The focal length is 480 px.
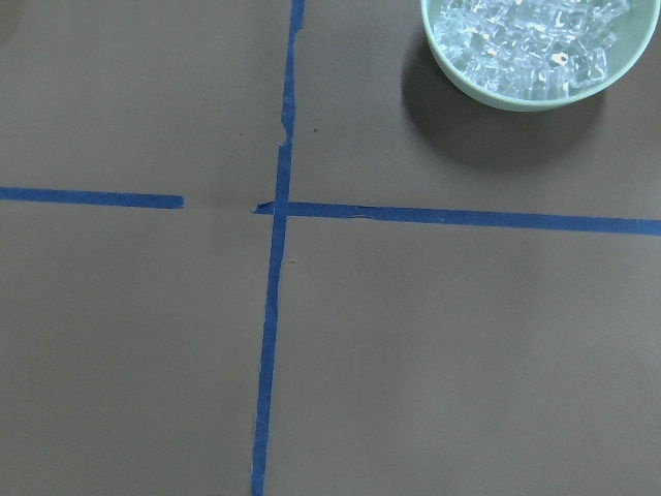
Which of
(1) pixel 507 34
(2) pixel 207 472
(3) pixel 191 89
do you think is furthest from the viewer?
(3) pixel 191 89

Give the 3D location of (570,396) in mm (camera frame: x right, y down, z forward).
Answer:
(156, 98, 312)

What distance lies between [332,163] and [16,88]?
254mm

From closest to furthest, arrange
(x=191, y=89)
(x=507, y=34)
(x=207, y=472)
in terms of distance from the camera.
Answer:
1. (x=507, y=34)
2. (x=207, y=472)
3. (x=191, y=89)

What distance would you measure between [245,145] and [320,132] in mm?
55

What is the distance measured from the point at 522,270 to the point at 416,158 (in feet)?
0.341

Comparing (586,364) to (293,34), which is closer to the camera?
(586,364)

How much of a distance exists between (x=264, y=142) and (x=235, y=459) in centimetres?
22.4

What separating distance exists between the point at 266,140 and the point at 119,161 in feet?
0.368

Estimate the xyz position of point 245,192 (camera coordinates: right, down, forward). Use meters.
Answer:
(-0.062, -0.039, 0.343)

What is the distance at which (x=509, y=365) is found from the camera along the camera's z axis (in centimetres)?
31.7

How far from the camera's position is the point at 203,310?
34.0 cm

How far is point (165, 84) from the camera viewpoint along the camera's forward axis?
1.166ft

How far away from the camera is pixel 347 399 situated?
0.326 m

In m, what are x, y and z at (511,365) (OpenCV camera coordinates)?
(0.119, 0.079, 0.317)

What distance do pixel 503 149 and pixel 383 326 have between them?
0.146 m

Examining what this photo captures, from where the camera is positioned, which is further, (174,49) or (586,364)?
(174,49)

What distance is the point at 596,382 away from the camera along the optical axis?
1.019 feet

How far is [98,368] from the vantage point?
345 millimetres

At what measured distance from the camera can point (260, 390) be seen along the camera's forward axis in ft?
1.089

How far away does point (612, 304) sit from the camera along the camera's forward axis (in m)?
0.313

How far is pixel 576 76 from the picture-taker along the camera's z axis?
11.47 inches

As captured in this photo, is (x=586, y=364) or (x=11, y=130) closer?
(x=586, y=364)
